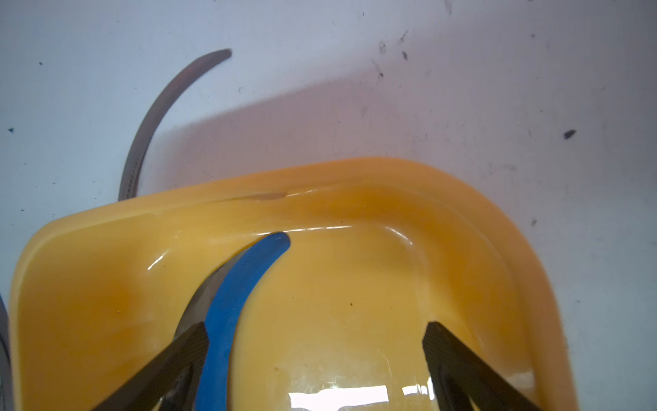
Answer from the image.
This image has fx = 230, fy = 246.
From the hand's current position, the blue blade at (234,295) is to the left.
Reaching the grey blade at (160,117) means the fingers travel 134 millimetres left, 64 millimetres up and 139 millimetres forward.
Seen from the camera, the blue blade at (234,295) lies at a depth of 157 millimetres.
